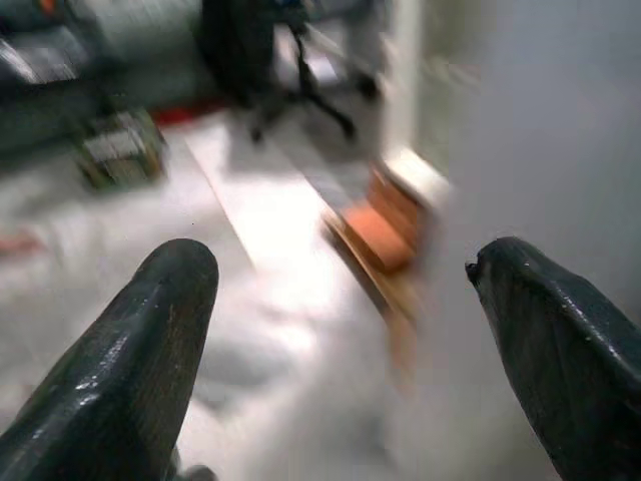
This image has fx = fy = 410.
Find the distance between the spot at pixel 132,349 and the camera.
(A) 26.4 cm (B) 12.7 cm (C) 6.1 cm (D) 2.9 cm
C
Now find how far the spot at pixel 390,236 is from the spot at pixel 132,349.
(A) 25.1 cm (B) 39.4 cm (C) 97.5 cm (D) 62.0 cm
C
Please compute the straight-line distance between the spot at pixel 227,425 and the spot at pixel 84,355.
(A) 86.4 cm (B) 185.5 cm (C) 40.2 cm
A
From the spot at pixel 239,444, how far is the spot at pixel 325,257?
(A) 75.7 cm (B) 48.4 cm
B
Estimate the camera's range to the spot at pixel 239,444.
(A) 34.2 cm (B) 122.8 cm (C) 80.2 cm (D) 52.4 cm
C
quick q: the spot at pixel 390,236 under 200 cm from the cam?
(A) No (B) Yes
B
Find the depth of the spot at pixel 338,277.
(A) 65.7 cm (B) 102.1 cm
B
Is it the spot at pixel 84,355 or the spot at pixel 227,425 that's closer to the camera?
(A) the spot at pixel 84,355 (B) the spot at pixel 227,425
A
